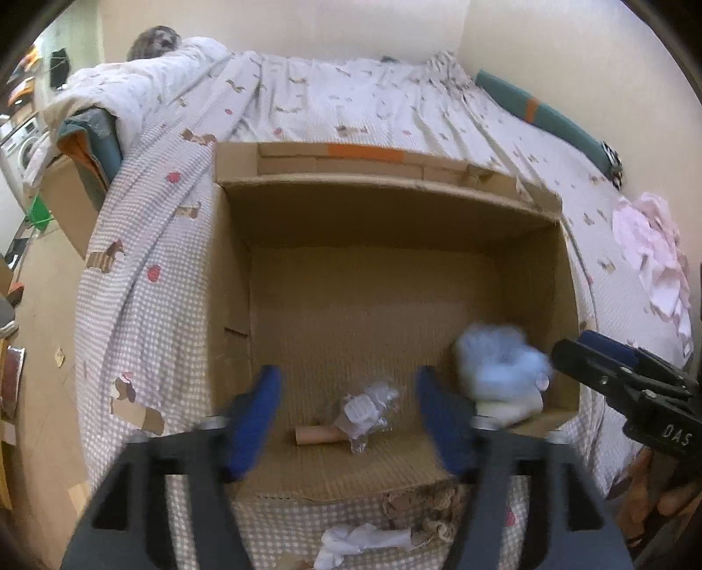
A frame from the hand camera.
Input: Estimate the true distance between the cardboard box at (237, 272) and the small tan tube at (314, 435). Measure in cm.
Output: 14.1 centimetres.
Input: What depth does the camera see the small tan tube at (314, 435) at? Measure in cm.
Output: 19.9 centimetres.
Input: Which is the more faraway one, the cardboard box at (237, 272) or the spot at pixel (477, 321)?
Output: The spot at pixel (477, 321).
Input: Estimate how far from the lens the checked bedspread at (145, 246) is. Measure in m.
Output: 0.277 metres.
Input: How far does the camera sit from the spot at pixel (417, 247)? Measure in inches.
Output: 10.3 inches.
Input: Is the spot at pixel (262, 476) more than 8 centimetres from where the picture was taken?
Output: Yes.
